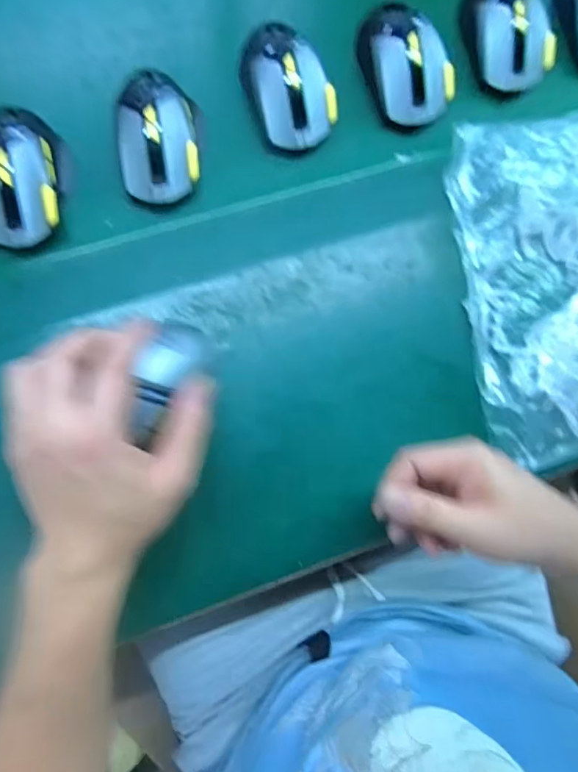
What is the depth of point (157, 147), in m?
0.40
